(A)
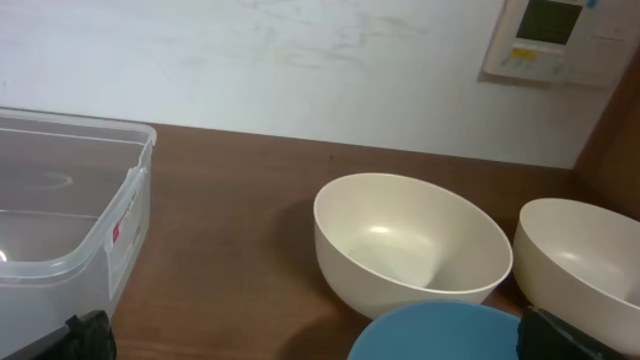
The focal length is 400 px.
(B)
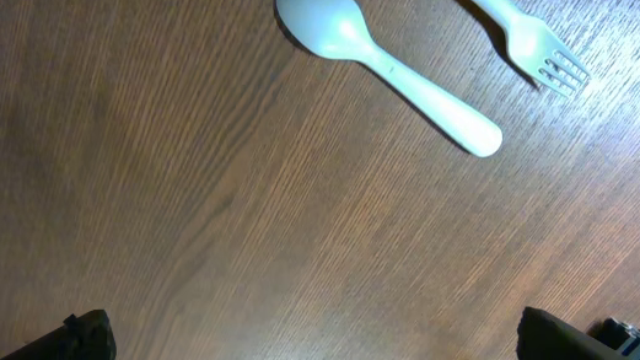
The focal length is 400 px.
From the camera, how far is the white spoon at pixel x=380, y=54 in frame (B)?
Looks like 8.9 inches.
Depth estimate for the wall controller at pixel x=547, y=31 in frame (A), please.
Close to 23.0 inches.
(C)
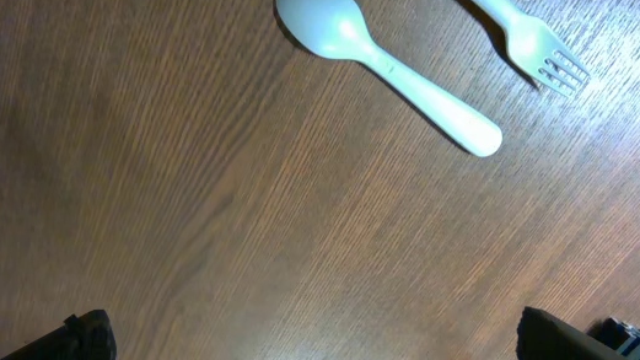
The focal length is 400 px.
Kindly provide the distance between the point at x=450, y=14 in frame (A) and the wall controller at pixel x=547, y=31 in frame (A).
5.8 inches
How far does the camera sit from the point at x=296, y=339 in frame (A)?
It's 11.8 inches away.
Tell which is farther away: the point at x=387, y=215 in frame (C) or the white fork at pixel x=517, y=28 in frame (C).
It would be the point at x=387, y=215 in frame (C).
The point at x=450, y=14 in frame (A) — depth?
Its depth is about 22.4 inches.
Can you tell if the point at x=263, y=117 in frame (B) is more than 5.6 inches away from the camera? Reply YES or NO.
YES
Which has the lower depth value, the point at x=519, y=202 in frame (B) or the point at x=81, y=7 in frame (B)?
Should be the point at x=81, y=7 in frame (B).
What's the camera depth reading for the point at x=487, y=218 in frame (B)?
11.0 inches or so.
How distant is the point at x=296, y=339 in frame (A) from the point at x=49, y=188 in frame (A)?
Close to 10.3 inches.
